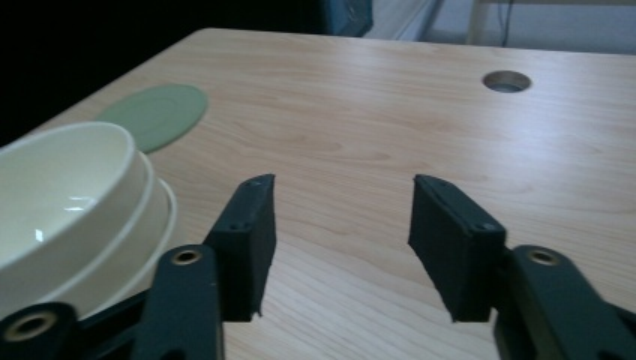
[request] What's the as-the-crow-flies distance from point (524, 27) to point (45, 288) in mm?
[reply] Roughly 2168 millimetres in a straight line.
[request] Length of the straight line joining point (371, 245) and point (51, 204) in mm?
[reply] Looks like 223 millimetres.
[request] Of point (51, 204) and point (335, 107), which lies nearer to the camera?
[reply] The closer one is point (51, 204).
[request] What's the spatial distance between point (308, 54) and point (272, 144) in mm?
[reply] The distance is about 208 millimetres.
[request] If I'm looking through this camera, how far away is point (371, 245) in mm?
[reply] Close to 244 millimetres.
